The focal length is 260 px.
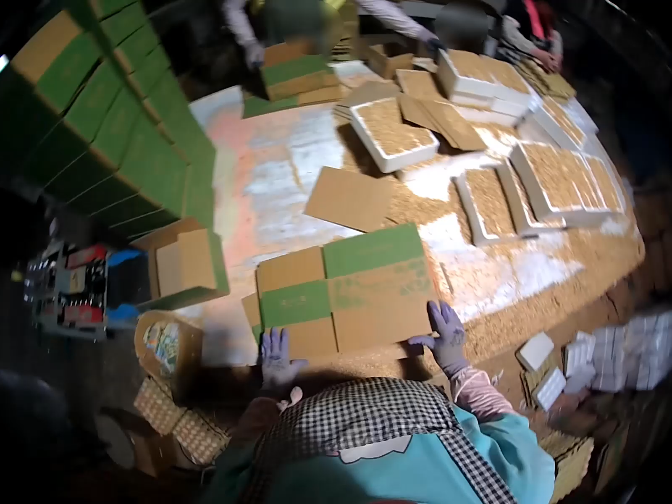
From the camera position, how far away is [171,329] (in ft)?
2.02

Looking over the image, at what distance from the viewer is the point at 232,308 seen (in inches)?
26.96

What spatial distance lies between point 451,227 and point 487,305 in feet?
0.85

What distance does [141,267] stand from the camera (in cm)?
81.0

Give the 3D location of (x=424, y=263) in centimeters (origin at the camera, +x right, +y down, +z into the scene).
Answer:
(20.5, 2.7, 57.5)

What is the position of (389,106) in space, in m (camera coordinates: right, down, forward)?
(0.171, -0.454, 0.702)

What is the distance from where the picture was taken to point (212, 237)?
27.02 inches

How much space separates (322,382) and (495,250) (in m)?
0.64

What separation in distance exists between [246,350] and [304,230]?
383 mm

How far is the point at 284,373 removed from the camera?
1.714 ft

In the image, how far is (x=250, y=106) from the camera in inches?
35.75

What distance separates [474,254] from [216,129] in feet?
3.51

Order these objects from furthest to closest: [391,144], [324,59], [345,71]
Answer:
[345,71], [324,59], [391,144]

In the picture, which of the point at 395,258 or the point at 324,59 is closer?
the point at 395,258

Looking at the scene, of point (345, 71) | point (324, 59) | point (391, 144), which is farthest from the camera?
point (345, 71)

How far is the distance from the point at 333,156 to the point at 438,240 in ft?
1.41

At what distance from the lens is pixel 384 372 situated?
0.65 m

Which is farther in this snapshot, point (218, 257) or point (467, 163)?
point (467, 163)

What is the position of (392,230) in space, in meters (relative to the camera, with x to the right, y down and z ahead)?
(0.136, -0.052, 0.604)

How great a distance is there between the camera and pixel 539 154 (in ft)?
1.78

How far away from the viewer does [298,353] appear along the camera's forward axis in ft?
1.91

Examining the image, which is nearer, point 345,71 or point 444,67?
point 444,67

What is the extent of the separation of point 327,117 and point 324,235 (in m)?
0.48
